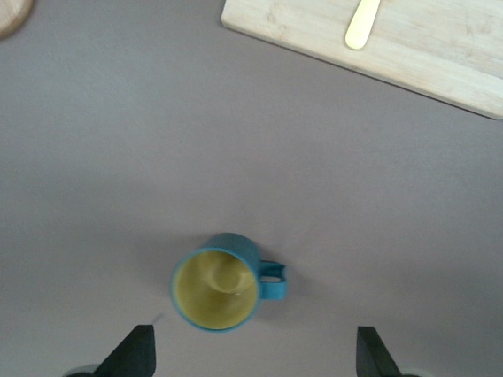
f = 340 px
Operator: Along the gripper's pointing axis, does a displacement of 52 centimeters leave the fingertips short of the plane level with the cup @ column 217, row 287? Answer yes or no.
Robot: no
Operator: Horizontal direction for moving the cup @ column 217, row 287 to the board @ column 433, row 54? (left/right)
Robot: right
Operator: Hey, in this wrist-cam shot, is the board @ column 433, row 54 down or up from the cup @ column 217, row 287?
Robot: up
